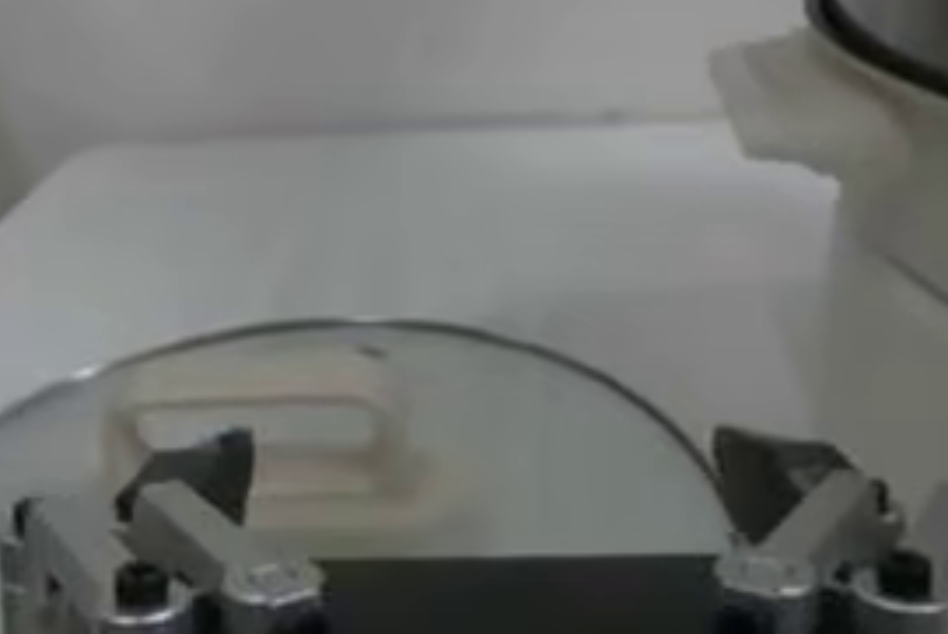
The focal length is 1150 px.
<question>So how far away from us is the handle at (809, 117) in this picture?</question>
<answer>306 mm or so.</answer>
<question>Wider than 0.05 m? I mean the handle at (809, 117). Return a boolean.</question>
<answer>False</answer>
